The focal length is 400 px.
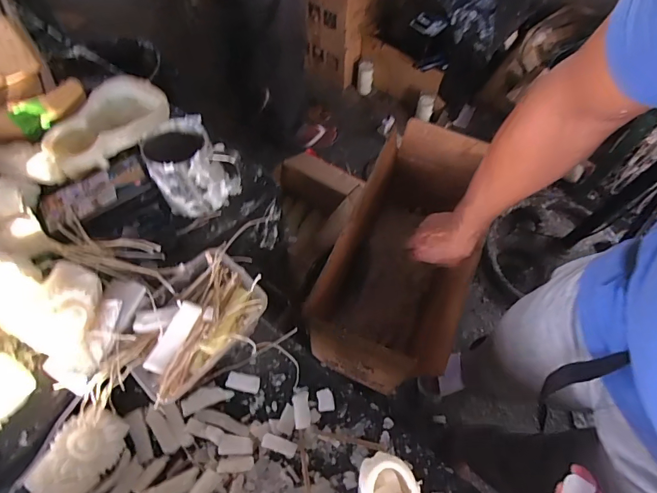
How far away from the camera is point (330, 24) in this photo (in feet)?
4.952

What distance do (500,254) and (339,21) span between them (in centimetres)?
100.7

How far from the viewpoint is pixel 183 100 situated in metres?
1.377

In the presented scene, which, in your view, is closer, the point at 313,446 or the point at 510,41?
the point at 313,446

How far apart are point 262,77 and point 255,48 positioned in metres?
0.103

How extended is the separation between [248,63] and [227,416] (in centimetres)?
130.2

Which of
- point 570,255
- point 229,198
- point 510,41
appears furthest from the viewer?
point 510,41

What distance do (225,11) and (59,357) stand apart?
122.0 cm

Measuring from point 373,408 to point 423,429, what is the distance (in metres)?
0.686

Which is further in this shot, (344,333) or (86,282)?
(344,333)

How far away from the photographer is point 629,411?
1.324 ft

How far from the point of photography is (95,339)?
46.8 centimetres

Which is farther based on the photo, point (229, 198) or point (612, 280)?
point (229, 198)

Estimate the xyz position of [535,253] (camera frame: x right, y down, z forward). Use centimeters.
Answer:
(63.7, 2.1, 124.8)

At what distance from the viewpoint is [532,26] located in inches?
61.06

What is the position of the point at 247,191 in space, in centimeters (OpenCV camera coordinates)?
(-12.1, -8.1, 60.1)

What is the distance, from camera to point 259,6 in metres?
1.062

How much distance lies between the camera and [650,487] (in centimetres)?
40.1

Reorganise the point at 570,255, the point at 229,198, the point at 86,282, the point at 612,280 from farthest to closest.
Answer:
the point at 570,255, the point at 229,198, the point at 86,282, the point at 612,280

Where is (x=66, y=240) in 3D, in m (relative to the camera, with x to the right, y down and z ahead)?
(-0.350, -0.008, 0.541)

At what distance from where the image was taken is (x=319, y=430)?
0.488 metres

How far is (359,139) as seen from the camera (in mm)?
1547

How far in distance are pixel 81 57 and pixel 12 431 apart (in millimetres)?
628
